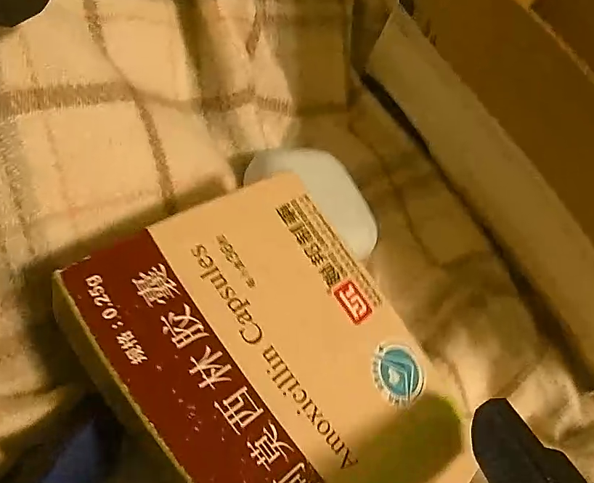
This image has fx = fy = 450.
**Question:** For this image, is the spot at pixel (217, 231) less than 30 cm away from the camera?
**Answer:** Yes

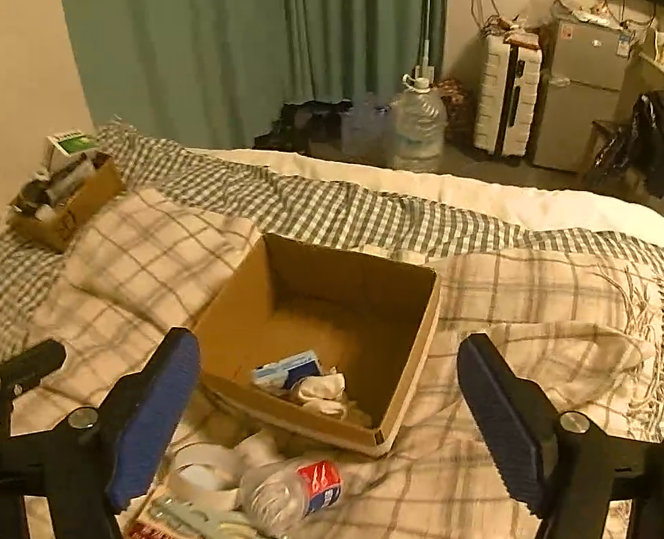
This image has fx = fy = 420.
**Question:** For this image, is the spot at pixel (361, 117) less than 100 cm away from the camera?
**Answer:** No

